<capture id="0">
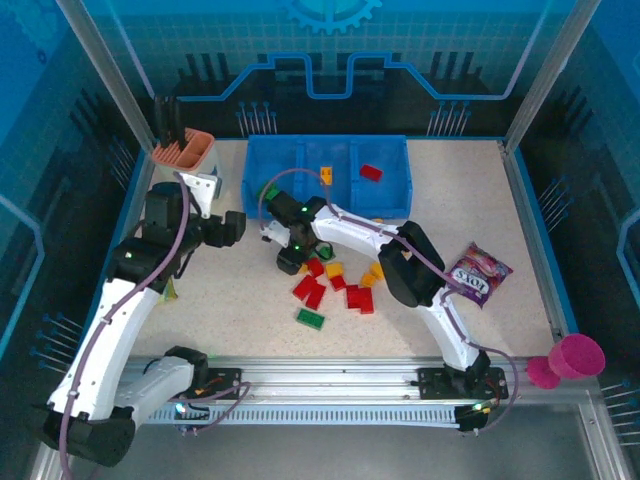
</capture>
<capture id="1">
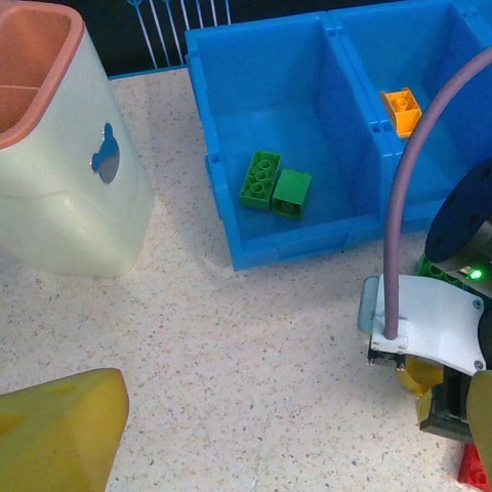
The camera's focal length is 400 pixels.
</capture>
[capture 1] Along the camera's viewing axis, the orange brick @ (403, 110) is 46.3 centimetres out.
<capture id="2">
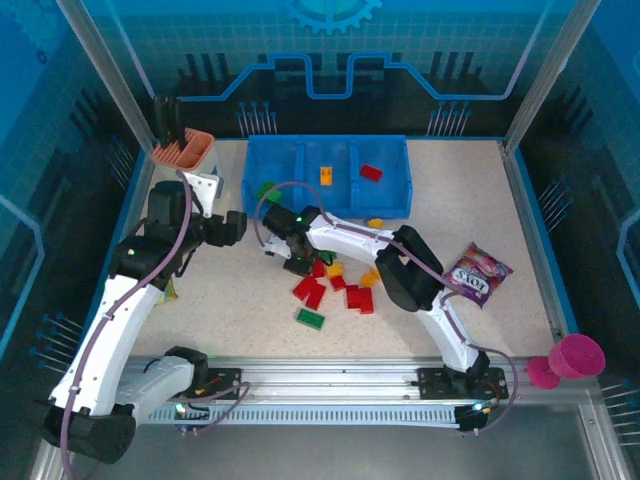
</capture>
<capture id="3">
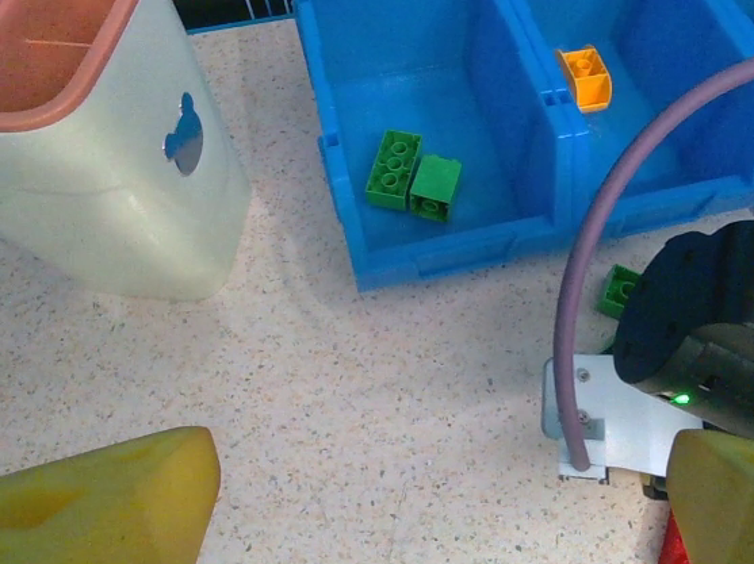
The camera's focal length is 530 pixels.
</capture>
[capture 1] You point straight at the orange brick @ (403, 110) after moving 12.3 centimetres right and 0.3 centimetres up.
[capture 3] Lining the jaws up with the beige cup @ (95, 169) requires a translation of 16.4 centimetres left and 0.0 centimetres up.
